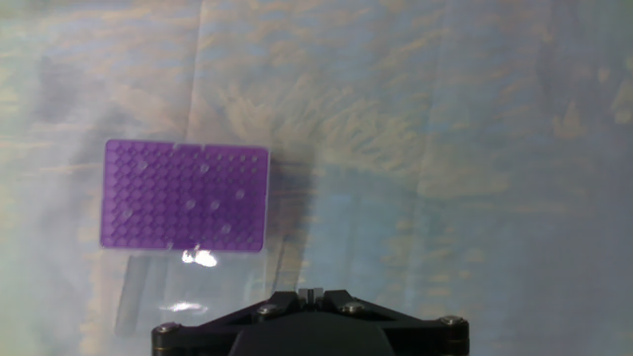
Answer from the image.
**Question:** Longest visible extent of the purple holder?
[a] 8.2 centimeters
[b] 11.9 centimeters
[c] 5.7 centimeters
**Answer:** [b]

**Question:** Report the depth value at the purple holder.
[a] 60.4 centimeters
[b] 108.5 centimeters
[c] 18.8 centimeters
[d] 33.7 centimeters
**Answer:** [d]

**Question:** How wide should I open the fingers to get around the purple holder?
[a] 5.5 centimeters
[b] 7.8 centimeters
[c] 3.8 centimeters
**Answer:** [b]

